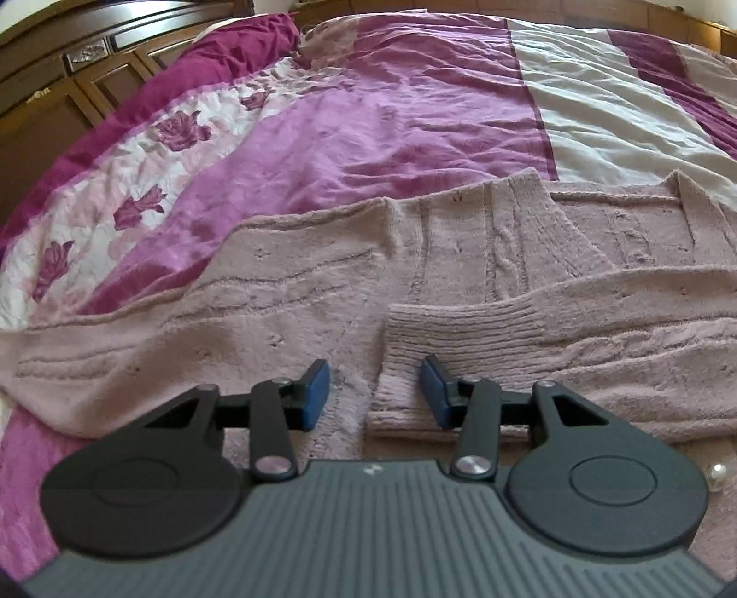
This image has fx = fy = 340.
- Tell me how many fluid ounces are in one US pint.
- 16 fluid ounces
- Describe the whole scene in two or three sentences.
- A pale pink knitted garment is spread out on a bed, with one sleeve stretched to the left and the other folded across its front. The bedding beneath it is purple and cream with a floral section, and a wooden headboard stands behind. A dark gripper with blue-tipped fingers reaches in from the bottom of the view.
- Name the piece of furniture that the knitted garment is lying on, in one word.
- Bed
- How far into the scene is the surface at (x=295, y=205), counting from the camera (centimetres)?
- 27.6cm
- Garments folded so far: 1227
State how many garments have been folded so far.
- So far, 1227 garments have been folded.
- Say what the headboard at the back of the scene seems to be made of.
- The headboard seems to be made of brown wood.
